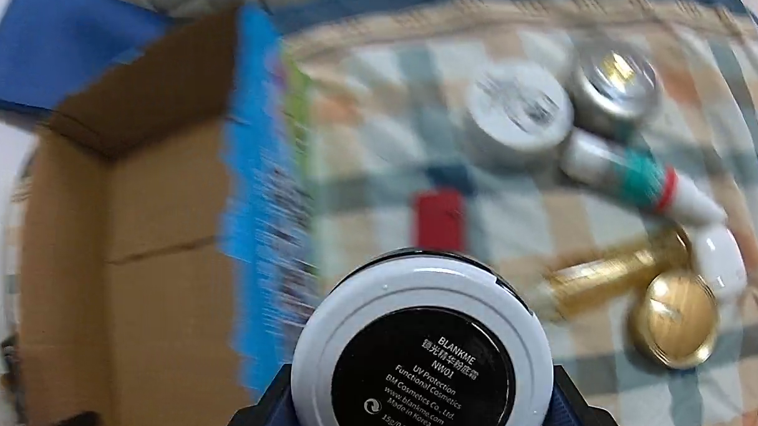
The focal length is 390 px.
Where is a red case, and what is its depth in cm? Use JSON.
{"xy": [440, 221], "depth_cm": 26.5}
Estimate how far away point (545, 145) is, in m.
0.236
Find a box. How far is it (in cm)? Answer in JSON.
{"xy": [131, 233], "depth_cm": 30.2}
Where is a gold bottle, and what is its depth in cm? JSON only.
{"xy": [612, 271], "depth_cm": 24.7}
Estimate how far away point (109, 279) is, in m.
0.293
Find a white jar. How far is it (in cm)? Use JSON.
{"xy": [518, 111], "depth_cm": 23.8}
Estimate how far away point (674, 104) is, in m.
0.249
